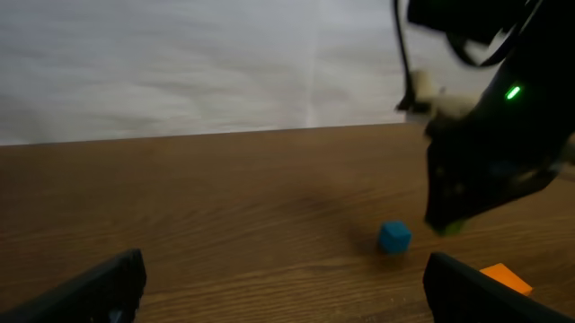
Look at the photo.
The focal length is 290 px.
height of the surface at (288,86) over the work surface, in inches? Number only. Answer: 3.9
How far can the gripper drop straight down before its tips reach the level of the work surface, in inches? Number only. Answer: 7.1
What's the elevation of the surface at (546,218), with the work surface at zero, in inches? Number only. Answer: 0.0
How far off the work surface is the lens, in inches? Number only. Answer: 10.2
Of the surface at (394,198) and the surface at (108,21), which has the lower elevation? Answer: surface at (394,198)
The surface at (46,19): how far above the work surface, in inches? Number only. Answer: 8.5
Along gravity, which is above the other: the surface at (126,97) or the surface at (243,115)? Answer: surface at (126,97)
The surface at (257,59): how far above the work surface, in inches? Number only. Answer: 6.1
